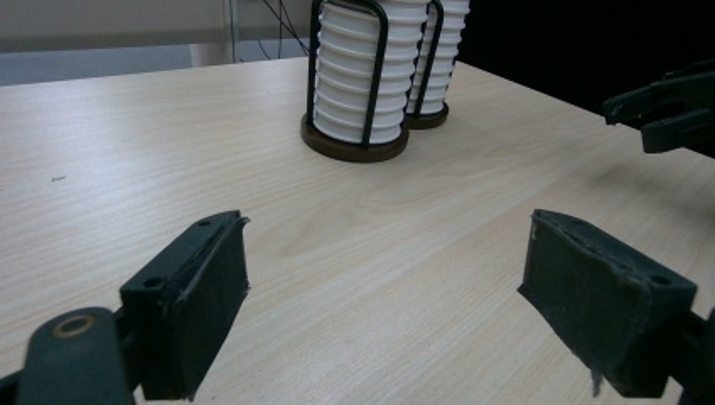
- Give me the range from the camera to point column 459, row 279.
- 24 cm
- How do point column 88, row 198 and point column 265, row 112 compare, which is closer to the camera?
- Point column 88, row 198
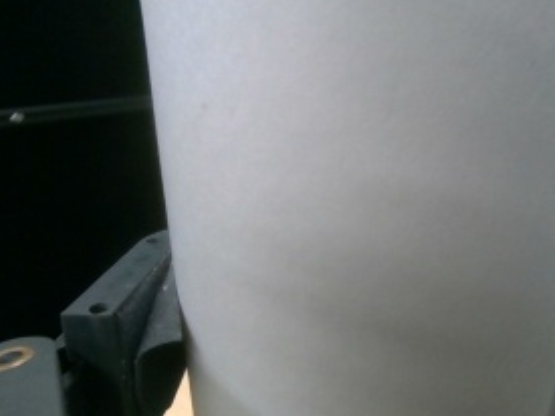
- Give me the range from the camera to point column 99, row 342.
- 7 cm
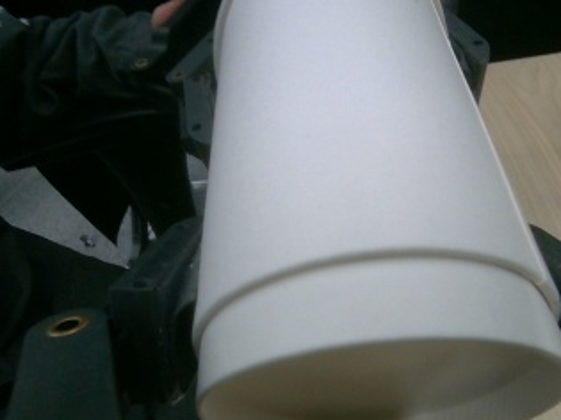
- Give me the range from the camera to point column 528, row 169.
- 28 cm
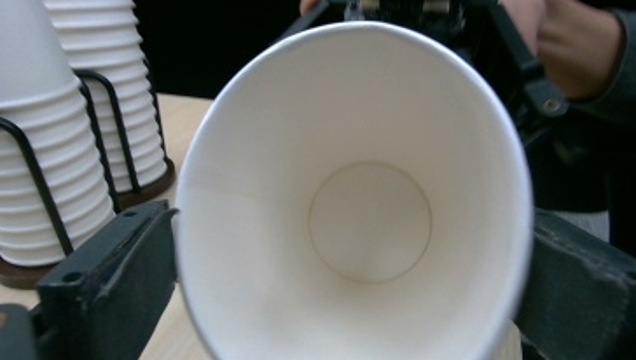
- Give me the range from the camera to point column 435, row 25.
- 17 cm
